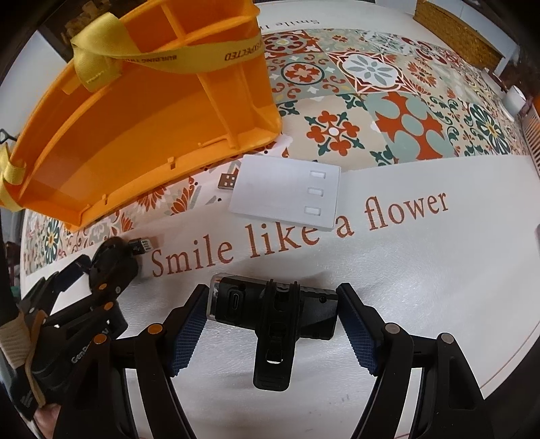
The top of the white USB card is 1.7 centimetres above the table.
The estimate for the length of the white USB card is 7.4 centimetres.
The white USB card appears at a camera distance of 14.1 centimetres.
